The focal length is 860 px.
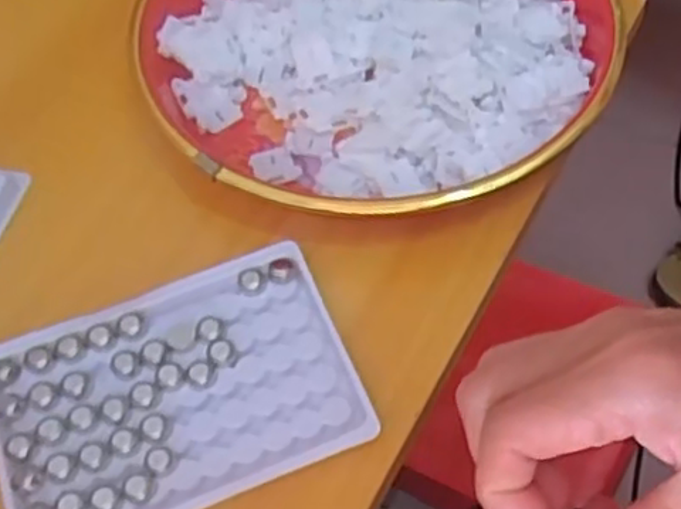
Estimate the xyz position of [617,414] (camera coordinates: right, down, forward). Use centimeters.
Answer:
(7.2, 4.2, 21.4)

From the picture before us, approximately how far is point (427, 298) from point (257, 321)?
0.227ft

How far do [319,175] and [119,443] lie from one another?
13.9cm

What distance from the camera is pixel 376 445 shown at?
312 mm

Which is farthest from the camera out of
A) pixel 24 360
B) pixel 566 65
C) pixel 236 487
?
pixel 566 65

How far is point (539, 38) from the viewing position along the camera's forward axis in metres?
0.411

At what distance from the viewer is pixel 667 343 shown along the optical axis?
0.214 metres

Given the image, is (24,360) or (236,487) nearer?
(236,487)

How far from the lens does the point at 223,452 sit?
0.323m

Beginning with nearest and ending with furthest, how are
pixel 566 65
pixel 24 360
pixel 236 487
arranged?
pixel 236 487, pixel 24 360, pixel 566 65

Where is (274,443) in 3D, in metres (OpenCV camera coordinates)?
(-0.023, 0.070, 0.321)

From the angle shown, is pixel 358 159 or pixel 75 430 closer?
pixel 75 430

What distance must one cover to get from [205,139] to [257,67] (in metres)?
0.044

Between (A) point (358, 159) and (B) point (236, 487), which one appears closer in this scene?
(B) point (236, 487)

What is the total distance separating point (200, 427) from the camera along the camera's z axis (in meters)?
0.331

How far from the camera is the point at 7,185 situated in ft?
1.328

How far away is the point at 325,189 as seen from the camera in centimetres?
38.3

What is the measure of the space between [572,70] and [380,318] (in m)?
0.147

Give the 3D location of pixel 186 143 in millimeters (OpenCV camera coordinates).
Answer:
(-60, -44, 372)

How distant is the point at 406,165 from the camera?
1.247 feet

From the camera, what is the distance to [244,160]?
0.403m

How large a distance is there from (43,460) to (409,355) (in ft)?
0.451

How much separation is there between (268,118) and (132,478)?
0.177 metres
